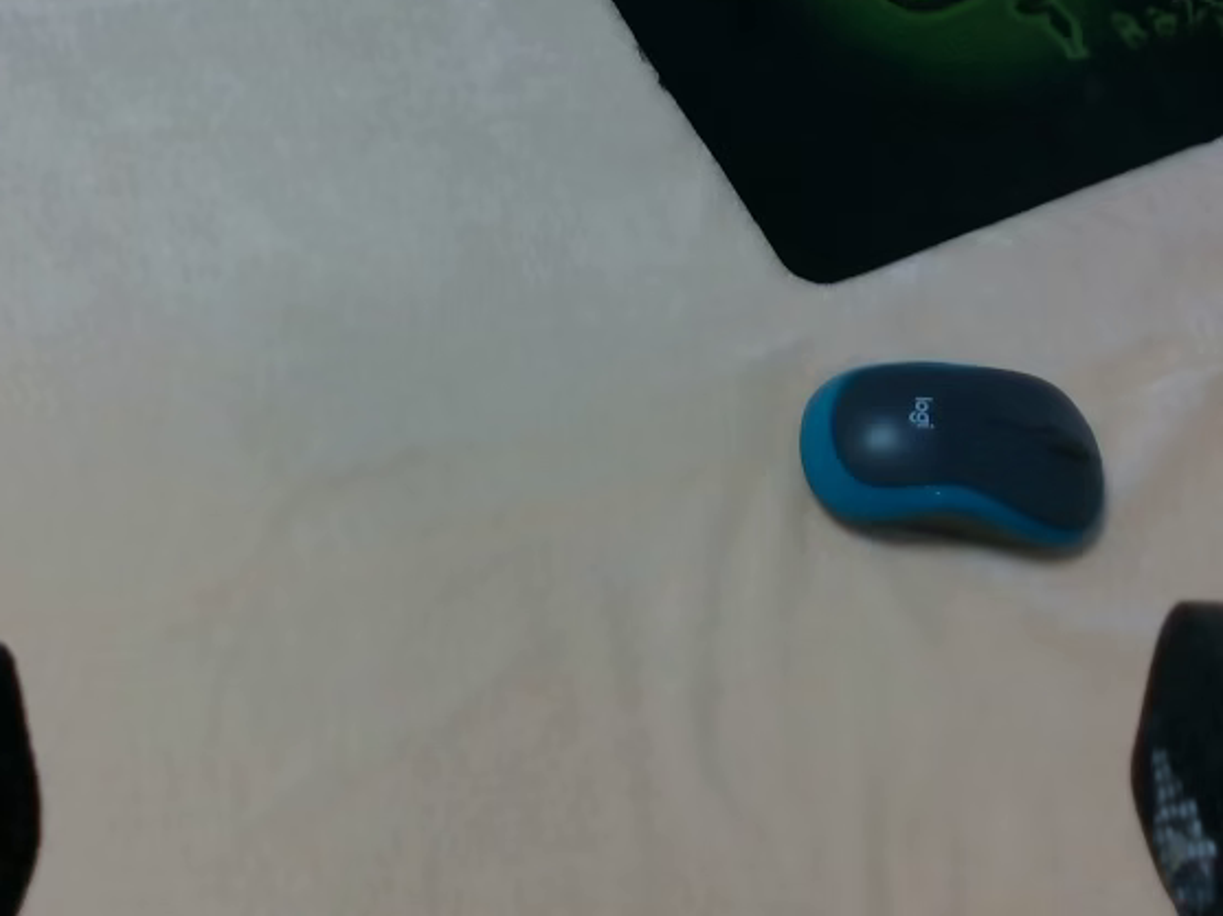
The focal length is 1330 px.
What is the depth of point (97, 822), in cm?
10.1
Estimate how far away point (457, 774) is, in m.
0.389
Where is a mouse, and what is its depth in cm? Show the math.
Pixel: (947, 449)
Edges: (802, 431), (1103, 469)
Size in the image = √((1103 − 802)² + (469 − 431)²) = 303 px
Real size ≈ 9.5 cm
Depth = focal length × real size / size in the image = 1330 × 9.5 / 303 = 41.7 cm
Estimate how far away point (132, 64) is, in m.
0.517
